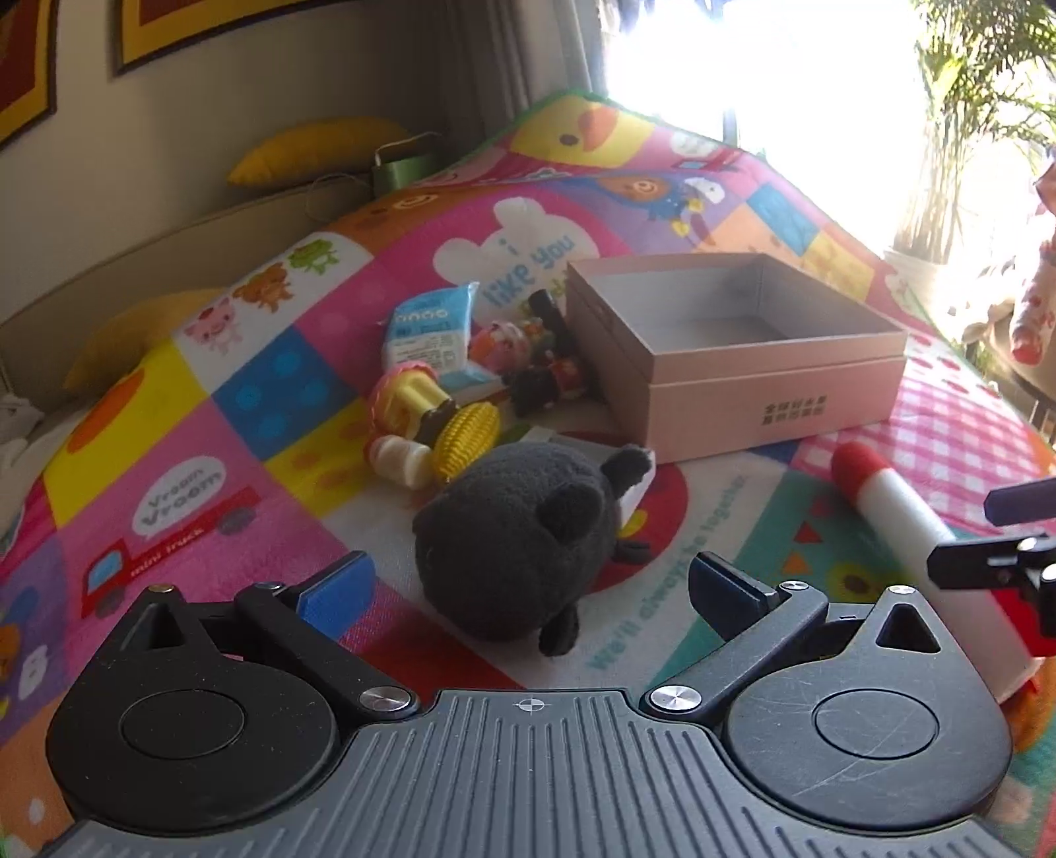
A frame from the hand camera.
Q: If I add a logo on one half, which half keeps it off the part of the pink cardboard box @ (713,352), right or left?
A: left
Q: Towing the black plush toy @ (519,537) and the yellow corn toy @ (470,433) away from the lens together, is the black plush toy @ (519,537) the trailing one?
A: yes
